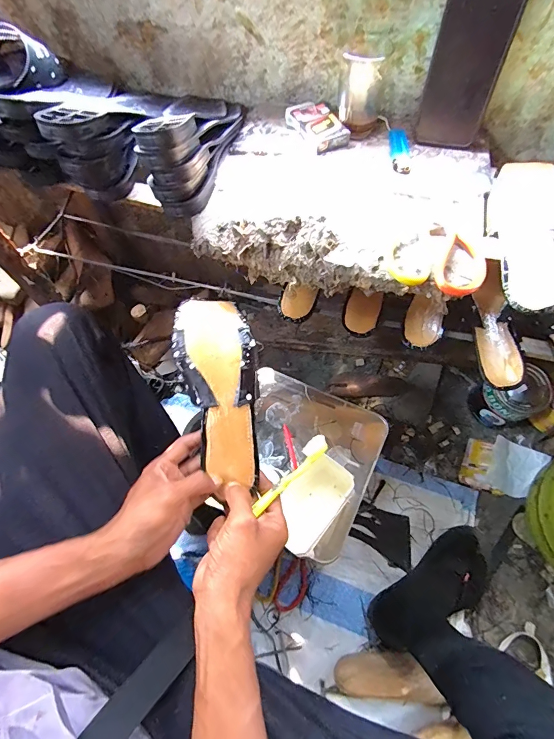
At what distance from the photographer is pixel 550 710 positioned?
39.2 centimetres

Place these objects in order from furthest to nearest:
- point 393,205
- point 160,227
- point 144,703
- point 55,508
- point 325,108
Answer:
point 160,227 > point 325,108 > point 393,205 > point 55,508 > point 144,703

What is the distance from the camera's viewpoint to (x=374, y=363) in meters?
0.877

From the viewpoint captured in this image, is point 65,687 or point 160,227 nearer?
point 65,687

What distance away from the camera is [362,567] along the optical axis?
75.1 centimetres

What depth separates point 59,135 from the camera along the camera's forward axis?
0.407m

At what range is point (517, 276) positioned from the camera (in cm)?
42.0

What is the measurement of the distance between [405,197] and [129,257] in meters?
0.662

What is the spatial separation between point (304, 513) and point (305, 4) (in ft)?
2.096

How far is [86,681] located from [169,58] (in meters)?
0.752

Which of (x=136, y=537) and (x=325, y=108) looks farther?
(x=325, y=108)

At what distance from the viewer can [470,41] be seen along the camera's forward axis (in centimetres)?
42.7

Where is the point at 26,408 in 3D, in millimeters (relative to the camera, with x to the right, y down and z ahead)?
(-282, 44, 431)

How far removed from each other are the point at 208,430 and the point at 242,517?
11.0cm

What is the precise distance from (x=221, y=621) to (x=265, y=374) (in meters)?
0.386

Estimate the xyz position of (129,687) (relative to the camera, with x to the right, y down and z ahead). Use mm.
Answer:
(-128, 276, 332)

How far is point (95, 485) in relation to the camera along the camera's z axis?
0.428 metres

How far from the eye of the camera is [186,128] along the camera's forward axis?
1.415 ft

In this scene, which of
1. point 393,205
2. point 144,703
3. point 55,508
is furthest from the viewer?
point 393,205

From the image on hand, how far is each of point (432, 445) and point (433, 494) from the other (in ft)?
0.327

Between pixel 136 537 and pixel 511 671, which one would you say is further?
pixel 511 671

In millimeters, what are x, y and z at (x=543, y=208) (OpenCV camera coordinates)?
(310, -188, 446)

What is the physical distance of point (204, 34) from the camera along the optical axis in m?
0.511
